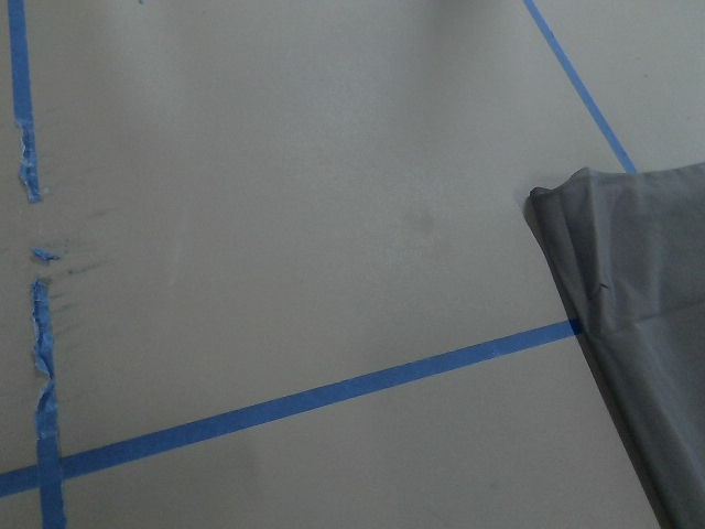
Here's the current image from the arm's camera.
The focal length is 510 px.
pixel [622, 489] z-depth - 279 mm
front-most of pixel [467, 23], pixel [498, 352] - Pixel [498, 352]
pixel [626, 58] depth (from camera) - 440 mm
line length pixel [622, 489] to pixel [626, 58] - 352 mm
